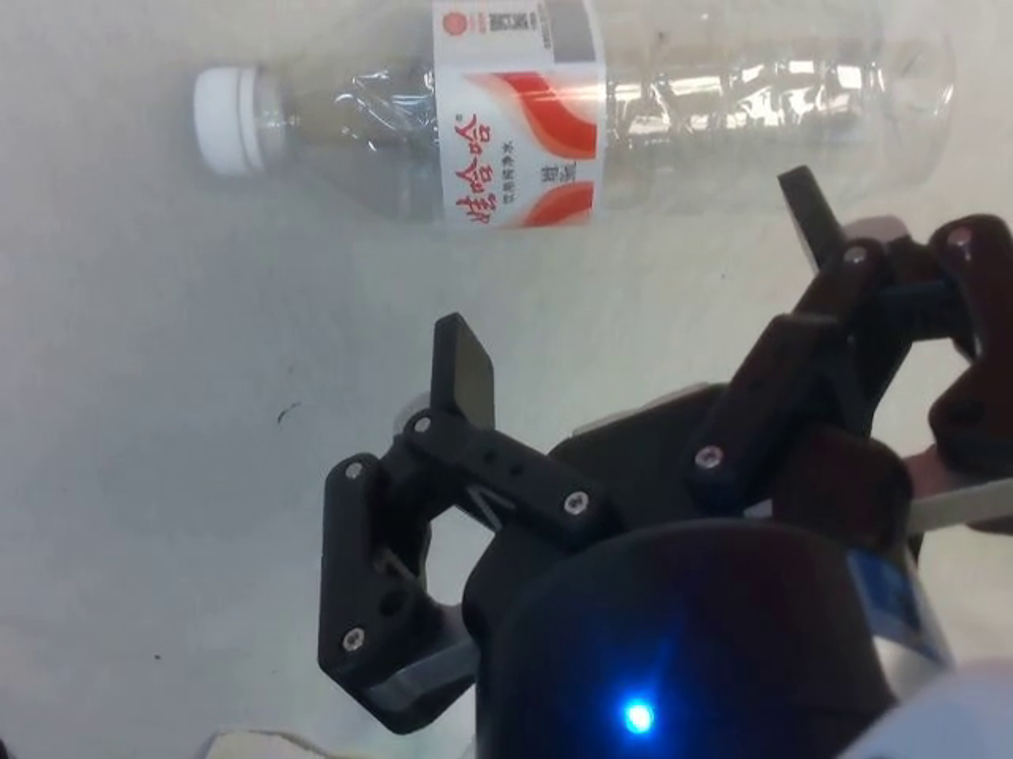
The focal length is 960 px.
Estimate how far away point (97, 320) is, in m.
0.390
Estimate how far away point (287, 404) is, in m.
0.427
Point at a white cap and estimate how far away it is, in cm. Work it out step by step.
Pixel: (233, 98)
Endpoints: (239, 68), (239, 174)
Span in the image = 174 - 68 = 106 px
Actual span ~ 3.1 cm
Distance = focal length * actual span / span in the image = 960 * 3.1 / 106 = 28.1 cm
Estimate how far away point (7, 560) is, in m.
0.489
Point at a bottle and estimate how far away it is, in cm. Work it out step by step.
Pixel: (480, 114)
Endpoints: (195, 113), (948, 113)
Span in the image = 948 - 195 = 753 px
Actual span ~ 22.6 cm
Distance = focal length * actual span / span in the image = 960 * 22.6 / 753 = 28.8 cm
